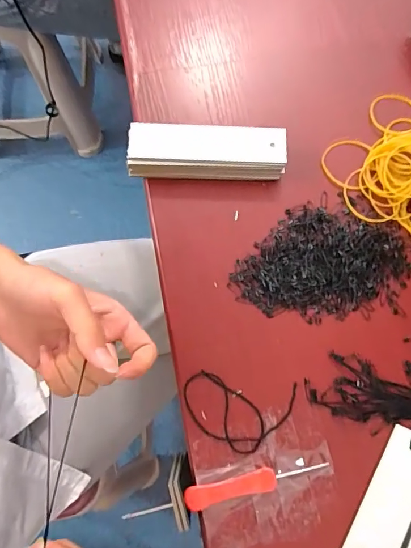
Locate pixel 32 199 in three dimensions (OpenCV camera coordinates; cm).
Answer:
(-53.0, -22.8, 126.7)

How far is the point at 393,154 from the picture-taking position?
0.352 metres

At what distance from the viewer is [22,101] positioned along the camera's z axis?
1.335m

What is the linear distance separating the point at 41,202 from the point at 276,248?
43.09 inches

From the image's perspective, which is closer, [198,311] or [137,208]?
[198,311]

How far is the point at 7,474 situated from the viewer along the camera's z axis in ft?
1.335

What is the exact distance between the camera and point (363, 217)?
354mm

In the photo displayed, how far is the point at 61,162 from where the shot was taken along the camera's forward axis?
1187mm

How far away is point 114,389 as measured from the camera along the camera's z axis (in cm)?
48.9

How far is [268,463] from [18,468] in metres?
0.268

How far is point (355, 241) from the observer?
0.343 m

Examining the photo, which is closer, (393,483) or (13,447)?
(393,483)

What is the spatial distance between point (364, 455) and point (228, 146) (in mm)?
260

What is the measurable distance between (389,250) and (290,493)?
0.205 m

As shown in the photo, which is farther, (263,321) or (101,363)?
(263,321)

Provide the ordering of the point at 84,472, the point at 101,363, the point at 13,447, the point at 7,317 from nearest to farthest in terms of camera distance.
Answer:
the point at 101,363 → the point at 7,317 → the point at 13,447 → the point at 84,472

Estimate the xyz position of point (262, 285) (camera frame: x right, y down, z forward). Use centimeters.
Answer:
(4.6, 1.0, 33.3)

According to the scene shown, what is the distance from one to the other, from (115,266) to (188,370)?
0.671 feet

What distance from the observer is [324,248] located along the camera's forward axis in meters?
0.338

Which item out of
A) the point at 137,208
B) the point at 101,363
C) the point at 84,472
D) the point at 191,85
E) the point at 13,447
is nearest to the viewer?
the point at 101,363

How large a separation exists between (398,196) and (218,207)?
5.94 inches

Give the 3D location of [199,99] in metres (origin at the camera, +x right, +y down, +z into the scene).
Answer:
(-0.005, -0.155, 0.371)

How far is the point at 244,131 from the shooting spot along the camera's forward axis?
34.0cm
